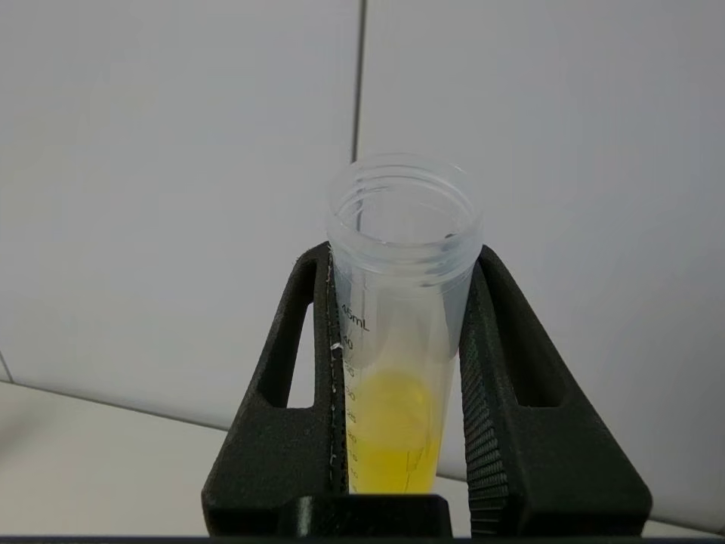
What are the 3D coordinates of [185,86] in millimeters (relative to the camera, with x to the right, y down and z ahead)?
(-128, -134, 354)

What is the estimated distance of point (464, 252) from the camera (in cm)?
10.6

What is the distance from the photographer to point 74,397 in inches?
22.12

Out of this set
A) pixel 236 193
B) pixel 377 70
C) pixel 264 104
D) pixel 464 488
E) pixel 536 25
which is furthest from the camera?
pixel 464 488

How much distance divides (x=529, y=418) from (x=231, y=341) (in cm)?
42.9

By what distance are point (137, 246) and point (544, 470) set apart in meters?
0.435

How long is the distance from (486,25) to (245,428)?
30.0 centimetres

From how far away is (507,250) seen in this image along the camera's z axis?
377 mm

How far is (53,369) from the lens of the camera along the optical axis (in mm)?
551

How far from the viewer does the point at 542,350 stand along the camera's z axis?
9.5 centimetres

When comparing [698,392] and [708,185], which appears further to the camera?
[698,392]

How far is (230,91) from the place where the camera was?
1.150 feet

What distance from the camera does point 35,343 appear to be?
0.533 m

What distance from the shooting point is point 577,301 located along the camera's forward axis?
1.277 ft

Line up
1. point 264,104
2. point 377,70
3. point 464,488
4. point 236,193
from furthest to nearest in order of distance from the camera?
point 464,488, point 236,193, point 264,104, point 377,70

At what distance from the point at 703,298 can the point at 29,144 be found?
54.8 centimetres

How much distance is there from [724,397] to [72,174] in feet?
1.901

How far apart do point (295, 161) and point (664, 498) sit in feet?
1.568

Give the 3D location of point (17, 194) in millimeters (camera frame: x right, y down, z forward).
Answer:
(-307, -69, 431)

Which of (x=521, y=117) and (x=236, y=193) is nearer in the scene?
(x=521, y=117)

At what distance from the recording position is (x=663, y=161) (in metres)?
0.326

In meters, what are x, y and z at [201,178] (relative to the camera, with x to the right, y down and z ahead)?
(-0.129, -0.074, 0.391)

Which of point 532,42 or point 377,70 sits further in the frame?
point 377,70
